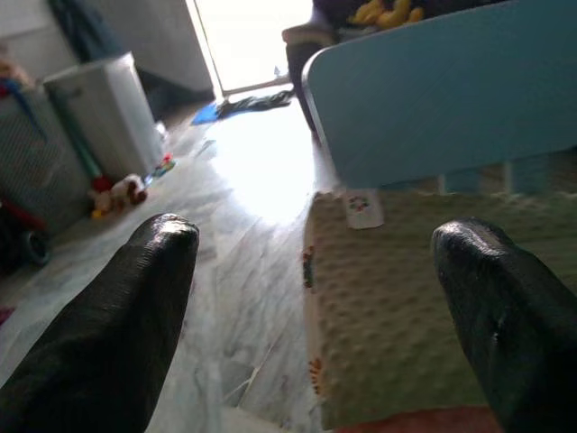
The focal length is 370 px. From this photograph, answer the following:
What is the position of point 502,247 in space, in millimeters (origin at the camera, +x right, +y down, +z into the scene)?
(43, 6, 77)

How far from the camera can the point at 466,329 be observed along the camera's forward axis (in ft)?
0.28

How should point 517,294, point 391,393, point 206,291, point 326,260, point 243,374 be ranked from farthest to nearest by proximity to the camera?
point 206,291, point 243,374, point 326,260, point 391,393, point 517,294

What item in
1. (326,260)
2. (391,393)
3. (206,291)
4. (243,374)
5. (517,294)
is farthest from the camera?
(206,291)

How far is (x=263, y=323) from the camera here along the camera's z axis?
37.87 inches

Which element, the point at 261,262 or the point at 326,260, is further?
the point at 261,262

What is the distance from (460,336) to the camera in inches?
3.58

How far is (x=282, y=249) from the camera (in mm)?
1181

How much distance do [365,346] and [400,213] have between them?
0.612 ft

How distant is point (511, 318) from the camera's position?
2.66 inches

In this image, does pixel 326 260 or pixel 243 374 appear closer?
pixel 326 260

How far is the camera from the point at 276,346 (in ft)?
2.96

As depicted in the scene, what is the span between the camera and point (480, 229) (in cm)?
8.7

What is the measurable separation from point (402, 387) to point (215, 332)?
71.3 cm

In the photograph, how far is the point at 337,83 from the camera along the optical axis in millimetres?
450

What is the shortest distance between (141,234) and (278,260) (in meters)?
1.07

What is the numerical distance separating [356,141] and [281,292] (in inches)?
25.36

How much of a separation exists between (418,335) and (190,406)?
665 mm

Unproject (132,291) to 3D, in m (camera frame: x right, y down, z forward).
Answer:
(-0.029, 0.013, 0.066)

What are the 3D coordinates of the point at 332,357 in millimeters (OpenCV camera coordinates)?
(38, 137, 366)

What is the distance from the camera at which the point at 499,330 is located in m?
0.07

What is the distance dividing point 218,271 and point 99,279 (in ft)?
3.68

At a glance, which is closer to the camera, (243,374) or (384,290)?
(384,290)
